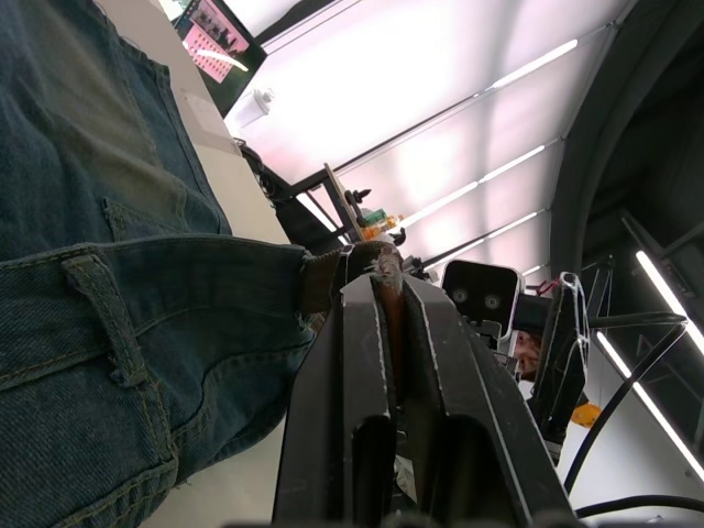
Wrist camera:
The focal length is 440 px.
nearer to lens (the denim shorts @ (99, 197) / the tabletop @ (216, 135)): The denim shorts.
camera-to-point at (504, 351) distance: 227 mm.
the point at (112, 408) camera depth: 166 mm.
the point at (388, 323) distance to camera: 83 mm.
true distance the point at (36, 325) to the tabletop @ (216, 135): 482 mm.
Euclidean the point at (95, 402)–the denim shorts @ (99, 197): 139 mm.
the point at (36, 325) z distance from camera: 151 mm.
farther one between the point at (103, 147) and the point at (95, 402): The point at (103, 147).
